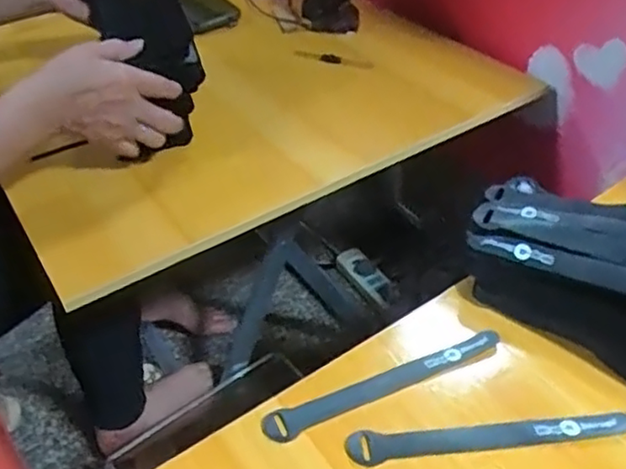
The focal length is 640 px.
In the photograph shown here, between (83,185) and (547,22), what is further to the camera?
(547,22)

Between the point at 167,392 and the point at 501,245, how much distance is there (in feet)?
2.159

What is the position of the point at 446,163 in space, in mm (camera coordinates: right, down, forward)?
(254, -136, 1239)

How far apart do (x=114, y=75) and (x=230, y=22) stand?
440 mm

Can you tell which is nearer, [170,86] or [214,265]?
[170,86]

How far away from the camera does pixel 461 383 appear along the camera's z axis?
0.501m

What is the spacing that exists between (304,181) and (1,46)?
75.4cm

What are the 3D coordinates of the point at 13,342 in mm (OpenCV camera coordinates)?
(-616, 223, 1300)

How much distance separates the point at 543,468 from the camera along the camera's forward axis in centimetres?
44.7

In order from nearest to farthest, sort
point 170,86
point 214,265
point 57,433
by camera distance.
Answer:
point 170,86 < point 214,265 < point 57,433

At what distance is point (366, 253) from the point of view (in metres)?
1.292

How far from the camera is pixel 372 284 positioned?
129.1cm

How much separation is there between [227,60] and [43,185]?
332mm

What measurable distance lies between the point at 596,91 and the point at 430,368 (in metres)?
0.472

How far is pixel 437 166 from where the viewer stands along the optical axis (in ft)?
4.072

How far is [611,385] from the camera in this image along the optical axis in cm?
50.1

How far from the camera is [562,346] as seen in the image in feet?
1.732

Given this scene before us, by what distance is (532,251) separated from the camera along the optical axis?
1.756 feet

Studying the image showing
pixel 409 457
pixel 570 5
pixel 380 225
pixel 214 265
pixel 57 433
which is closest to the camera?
pixel 409 457

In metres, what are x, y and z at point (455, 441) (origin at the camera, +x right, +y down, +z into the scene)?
(0.102, 0.149, 0.466)

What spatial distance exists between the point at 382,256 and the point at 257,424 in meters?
0.834

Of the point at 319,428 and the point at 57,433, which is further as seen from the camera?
the point at 57,433

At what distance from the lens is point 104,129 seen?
65.5 cm
